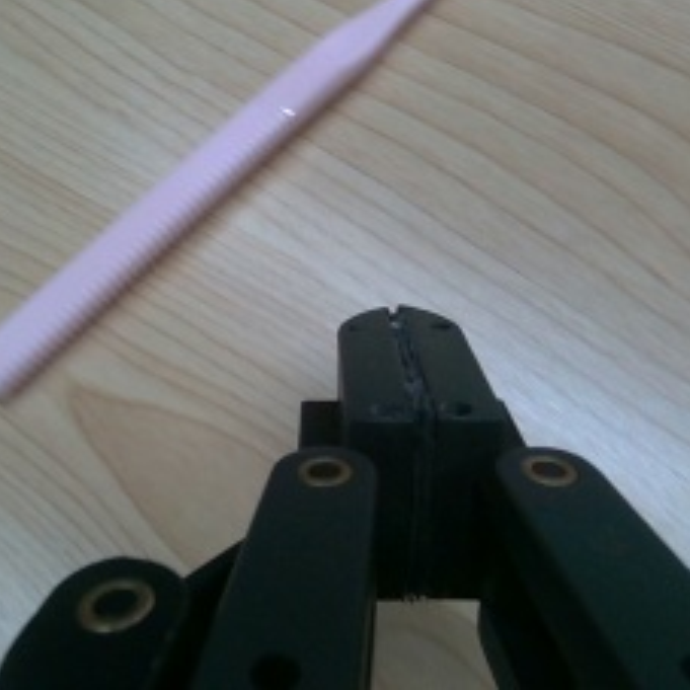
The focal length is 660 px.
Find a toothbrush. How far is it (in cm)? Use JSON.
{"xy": [65, 302], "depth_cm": 13.9}
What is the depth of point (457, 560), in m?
0.077
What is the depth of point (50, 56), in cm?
17.1
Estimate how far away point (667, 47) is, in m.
0.149
